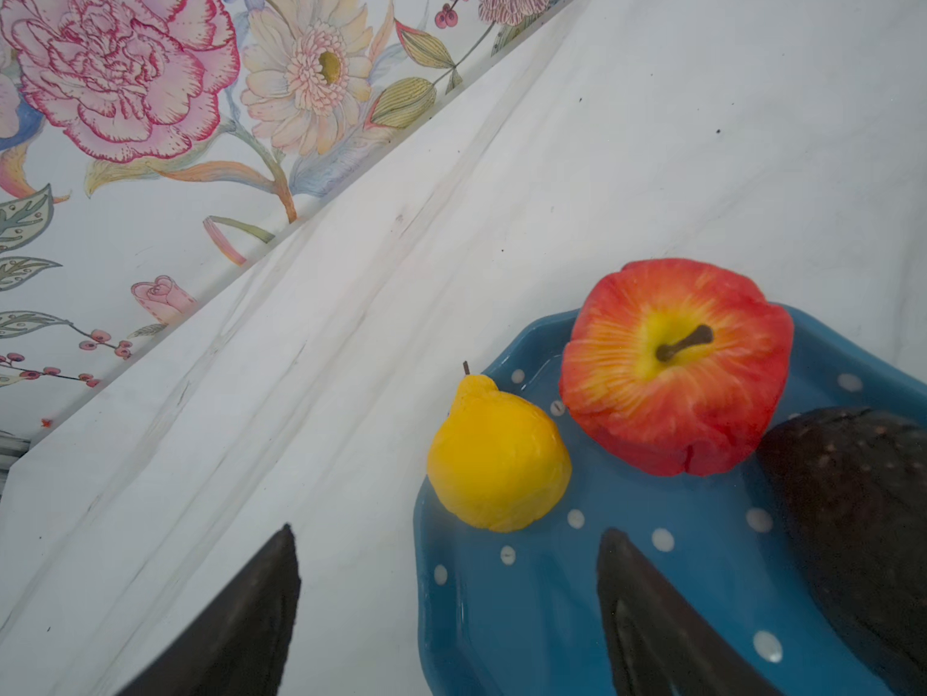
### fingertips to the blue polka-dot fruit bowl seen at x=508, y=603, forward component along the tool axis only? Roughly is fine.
4 centimetres

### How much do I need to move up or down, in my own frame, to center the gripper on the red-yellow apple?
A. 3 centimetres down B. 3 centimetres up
B

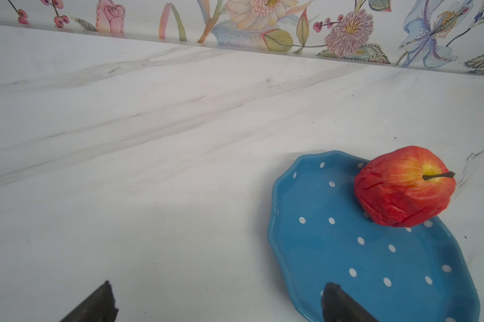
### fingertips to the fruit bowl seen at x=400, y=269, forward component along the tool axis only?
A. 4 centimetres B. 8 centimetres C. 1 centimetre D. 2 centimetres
B

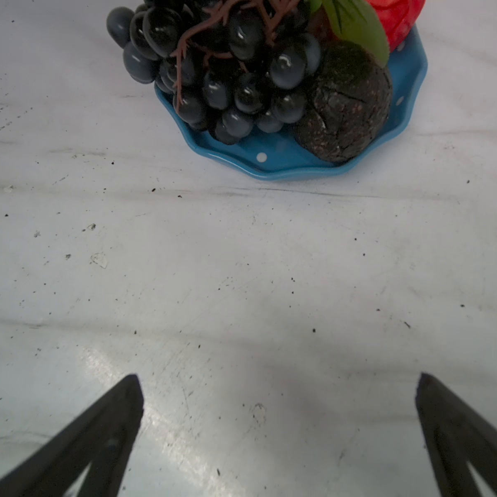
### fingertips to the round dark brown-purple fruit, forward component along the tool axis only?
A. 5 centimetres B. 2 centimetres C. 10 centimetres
C

